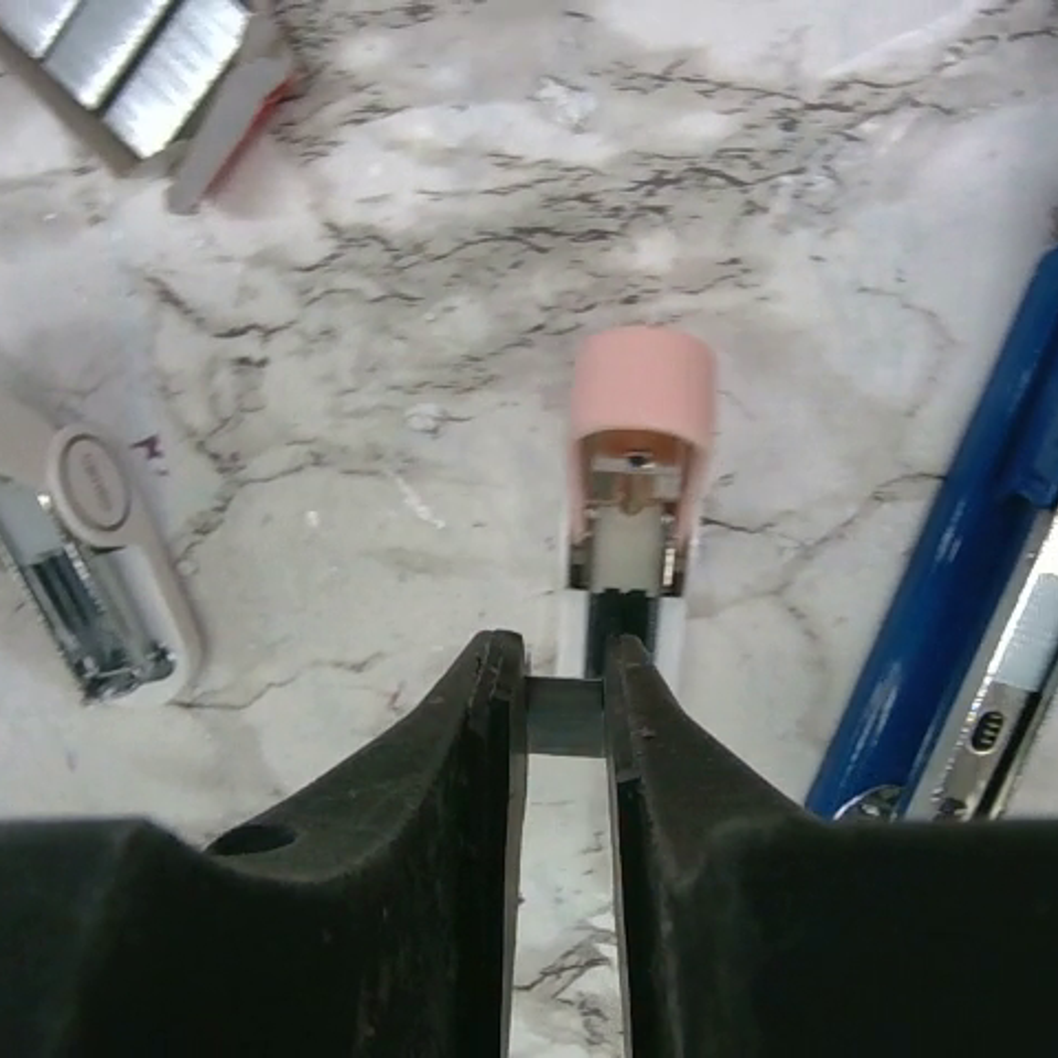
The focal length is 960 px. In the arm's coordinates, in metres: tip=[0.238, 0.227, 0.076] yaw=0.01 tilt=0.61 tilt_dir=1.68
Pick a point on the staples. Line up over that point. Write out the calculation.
Staples: at (563, 710)
Where the gripper would land: (587, 573)
Gap right in the picture ≈ -0.001 m
Gap up in the picture ≈ -0.011 m
Picture right, in the arm's axes = (cos(yaw), sin(yaw)) = (cos(0.01), sin(0.01)) = (1.000, 0.010)
Picture up, in the arm's axes = (-sin(yaw), cos(yaw)) = (-0.010, 1.000)
Move = gap right × picture right + gap up × picture up = -0.001 × (1.000, 0.010) + (-0.011) × (-0.010, 1.000) = (-0.001, -0.011) m
Goal = tip + move = (0.238, 0.227) + (-0.001, -0.011) = (0.237, 0.216) m
Distance to move = √((-0.001)² + (-0.011)²) = 0.011 m
Lined up to begin with (within 0.02 m)? 0.011 < 0.02, so yes
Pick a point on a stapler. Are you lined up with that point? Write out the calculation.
Stapler: at (640, 441)
Where the gripper would land: (587, 573)
Gap right in the picture ≈ 0.012 m
Gap up in the picture ≈ 0.035 m
Picture right, in the arm's axes = (cos(yaw), sin(yaw)) = (cos(0.01), sin(0.01)) = (1.000, 0.010)
Picture up, in the arm's axes = (-sin(yaw), cos(yaw)) = (-0.010, 1.000)
Move = gap right × picture right + gap up × picture up = 0.012 × (1.000, 0.010) + 0.035 × (-0.010, 1.000) = (0.012, 0.035) m
Goal = tip + move = (0.238, 0.227) + (0.012, 0.035) = (0.250, 0.262) m
Distance to move = √(0.012² + 0.035²) = 0.037 m
Lined up (within 0.02 m)? 0.037 ≥ 0.02, so no
